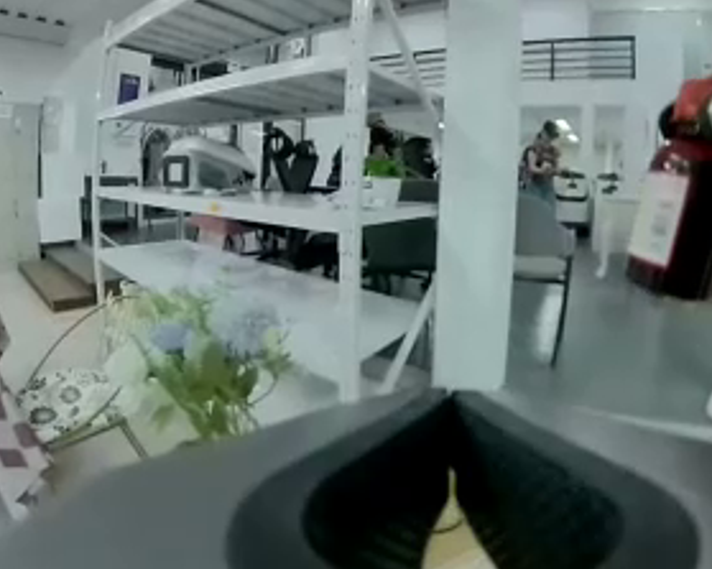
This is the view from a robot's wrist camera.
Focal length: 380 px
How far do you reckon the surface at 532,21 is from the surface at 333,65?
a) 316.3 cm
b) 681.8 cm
b)

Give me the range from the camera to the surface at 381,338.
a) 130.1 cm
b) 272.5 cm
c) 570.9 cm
a)

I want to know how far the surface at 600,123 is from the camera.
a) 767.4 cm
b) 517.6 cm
b)

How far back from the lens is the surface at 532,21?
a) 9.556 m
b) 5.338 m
b)

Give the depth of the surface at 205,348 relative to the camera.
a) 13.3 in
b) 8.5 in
a)

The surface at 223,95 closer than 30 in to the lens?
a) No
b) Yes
a)

